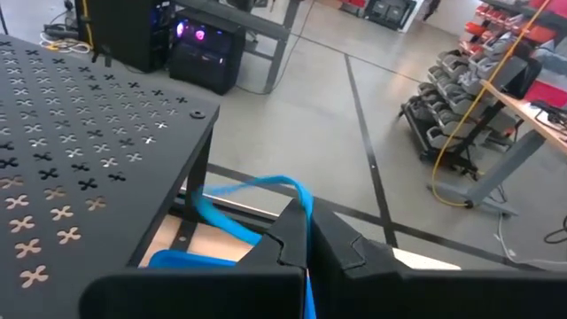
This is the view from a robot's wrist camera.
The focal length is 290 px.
Which is closer to the camera if you compare the spot at column 220, row 80 and the spot at column 407, row 85?
the spot at column 220, row 80
Which is closer to the camera if you compare the spot at column 236, row 172 and the spot at column 348, row 172?
the spot at column 236, row 172
Which is closer to the camera if you compare the spot at column 433, row 13 and the spot at column 368, row 202?
the spot at column 368, row 202
Find the distance between the spot at column 368, row 194 and the camera.
around 6.0 ft
What's the as-the-crow-flies distance from the spot at column 433, row 13 to the spot at column 236, row 172?
around 15.9 ft
